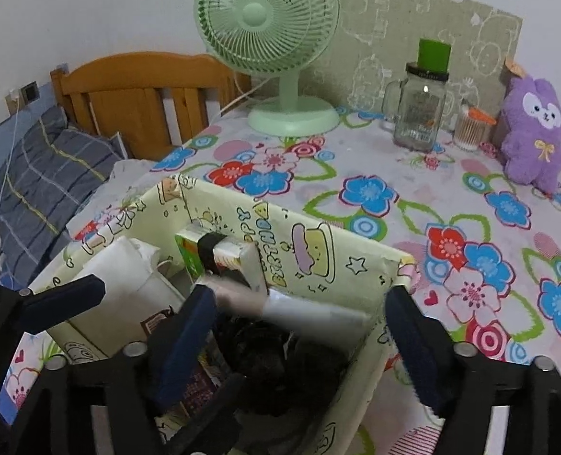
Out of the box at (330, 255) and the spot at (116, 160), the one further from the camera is the spot at (116, 160).
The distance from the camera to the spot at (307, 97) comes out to 56 cm.
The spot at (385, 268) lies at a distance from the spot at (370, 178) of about 24 cm.
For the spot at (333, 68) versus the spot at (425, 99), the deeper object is the spot at (333, 68).
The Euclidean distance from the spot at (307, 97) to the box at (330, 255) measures 47 cm.
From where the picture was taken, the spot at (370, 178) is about 38 cm away.
